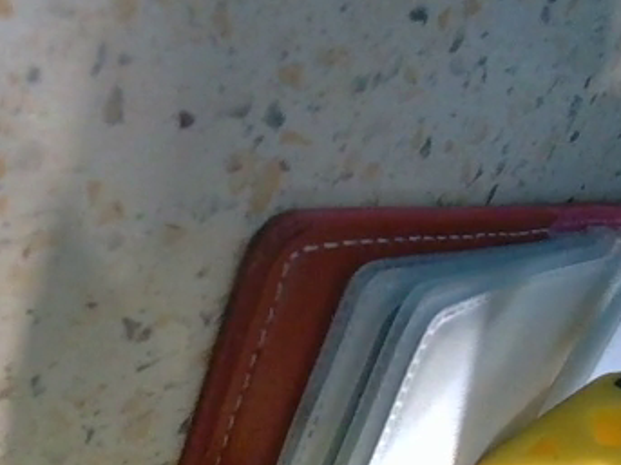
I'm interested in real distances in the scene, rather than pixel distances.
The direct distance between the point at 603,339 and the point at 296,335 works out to 8.3 centimeters.
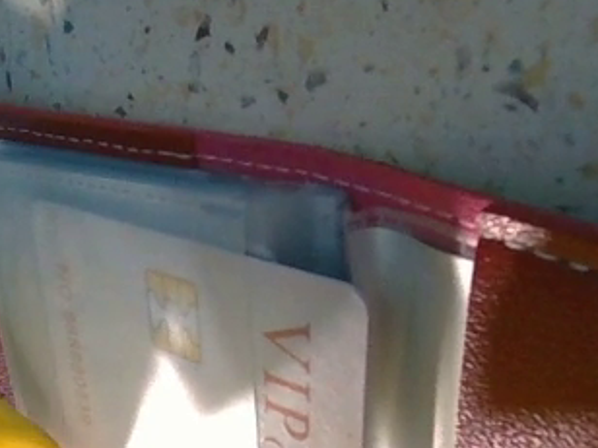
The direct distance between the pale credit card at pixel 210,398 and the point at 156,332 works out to 1.1 centimeters.
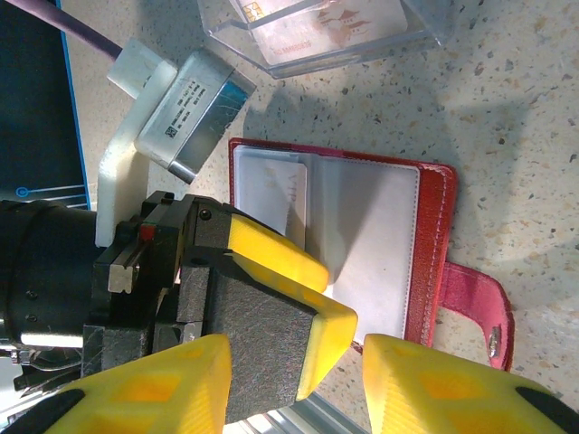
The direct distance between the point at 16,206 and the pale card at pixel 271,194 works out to 12.2 centimeters.
